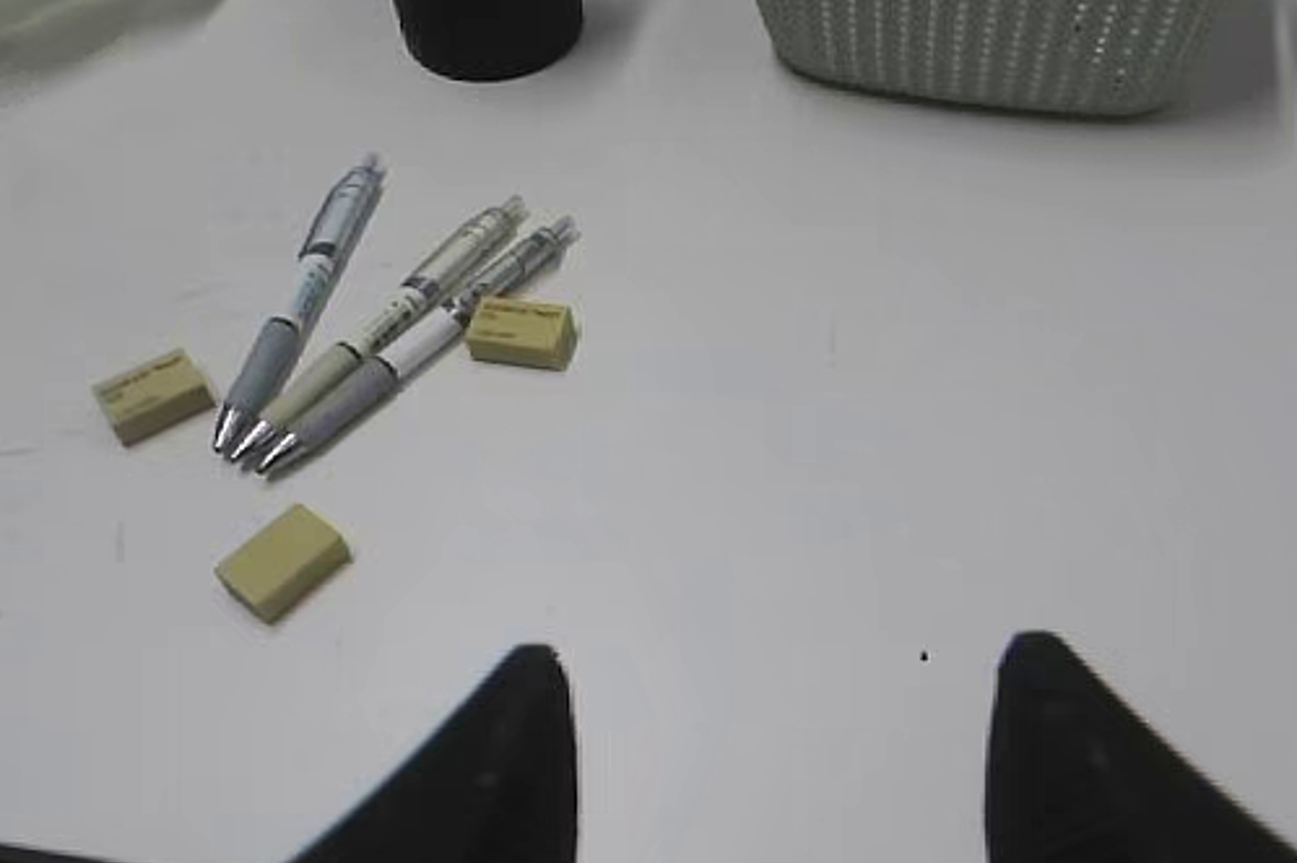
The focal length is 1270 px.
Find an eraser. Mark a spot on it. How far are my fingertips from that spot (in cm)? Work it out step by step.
Where the fingertips would meet: at (788, 742), depth ~ 12.1 cm
Eraser: at (289, 560), depth ~ 37.2 cm
Forward = object depth - fingertip depth = 37.2 - 12.1 = 25.1 cm
Right of the fingertips ~ -14.7 cm
Down from the fingertips ~ -0.1 cm
Total distance = sqrt(forward**2 + right**2 + down**2) = sqrt(25.1**2 + (-14.7)**2 + (-0.1)**2) = 29.1 cm
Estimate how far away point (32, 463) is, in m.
0.406
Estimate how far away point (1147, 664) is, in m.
0.365
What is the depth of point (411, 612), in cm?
37.5
